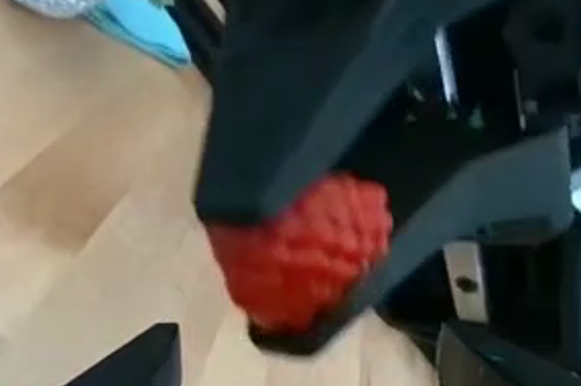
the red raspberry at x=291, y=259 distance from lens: 4 in
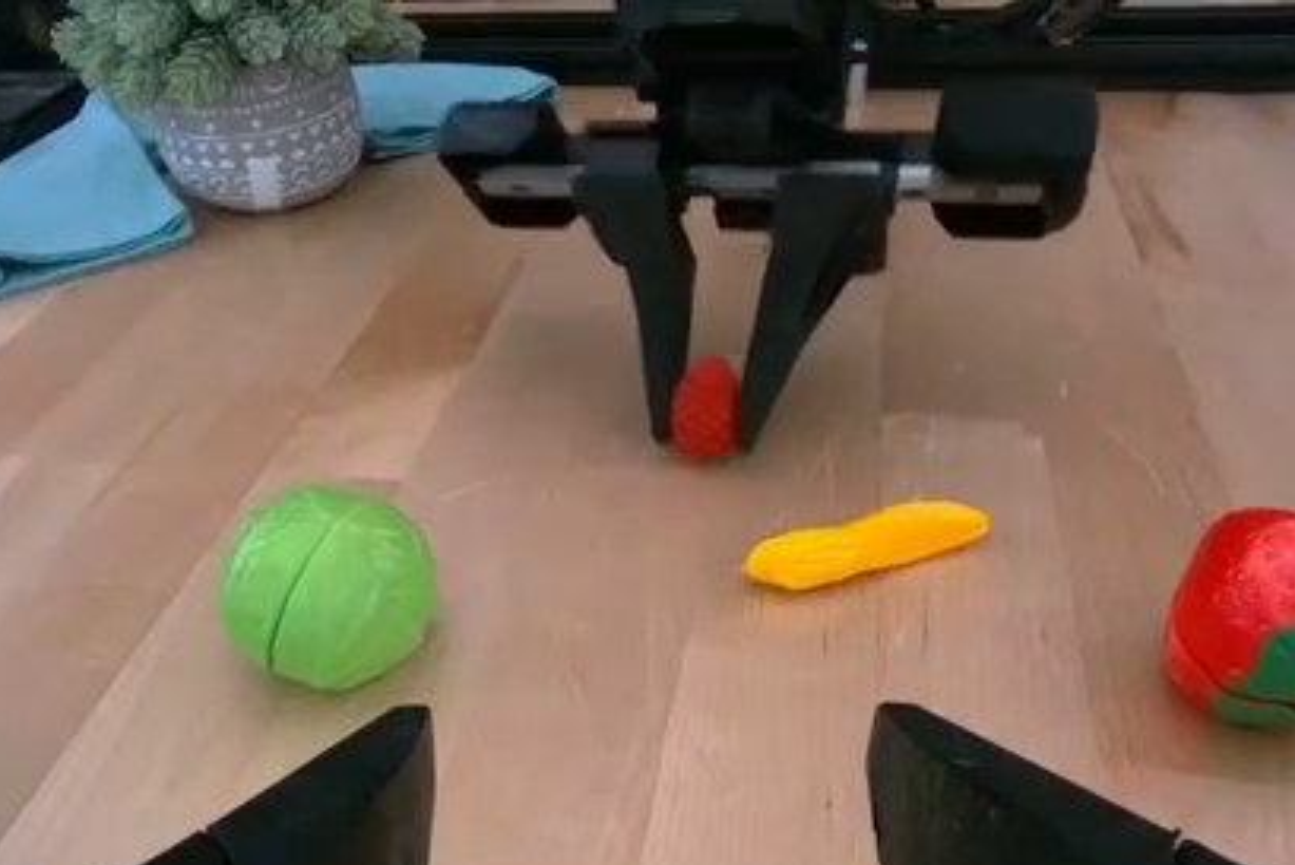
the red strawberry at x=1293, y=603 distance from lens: 8 in
